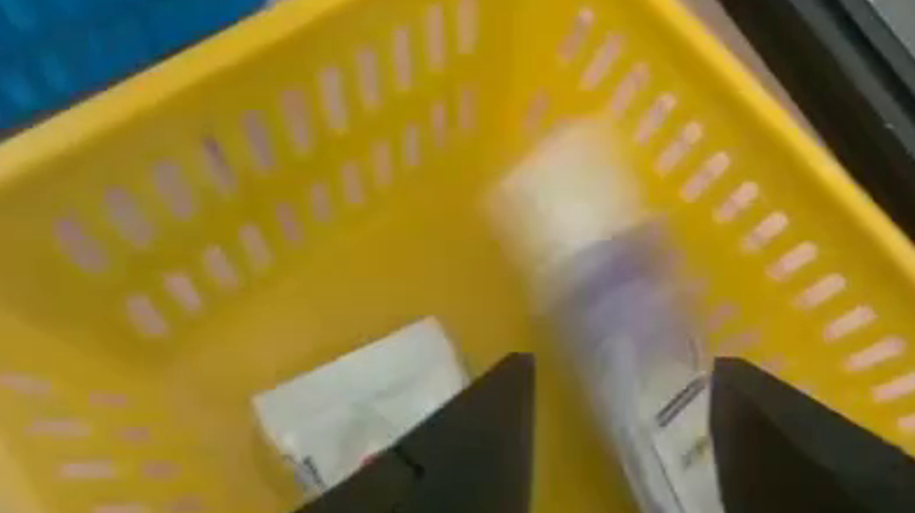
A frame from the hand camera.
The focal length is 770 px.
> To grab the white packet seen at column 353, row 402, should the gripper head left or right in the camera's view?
left
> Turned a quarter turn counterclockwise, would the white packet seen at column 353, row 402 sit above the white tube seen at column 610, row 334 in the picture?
no
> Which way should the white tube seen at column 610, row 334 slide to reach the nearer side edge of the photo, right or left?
right
